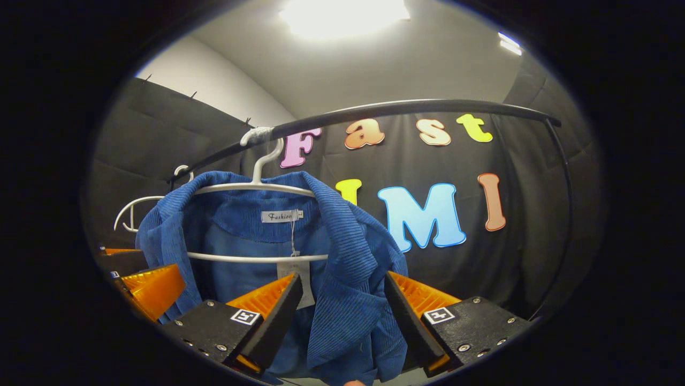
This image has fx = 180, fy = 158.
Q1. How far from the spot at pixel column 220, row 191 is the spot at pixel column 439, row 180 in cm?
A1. 75.5 cm

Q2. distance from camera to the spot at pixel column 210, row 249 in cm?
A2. 15.4 cm

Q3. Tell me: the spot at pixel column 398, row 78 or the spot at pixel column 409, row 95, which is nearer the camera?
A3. the spot at pixel column 398, row 78

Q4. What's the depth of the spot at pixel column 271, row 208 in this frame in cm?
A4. 20.4 cm

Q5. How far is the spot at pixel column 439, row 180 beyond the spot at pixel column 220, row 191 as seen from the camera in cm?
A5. 49.1 cm

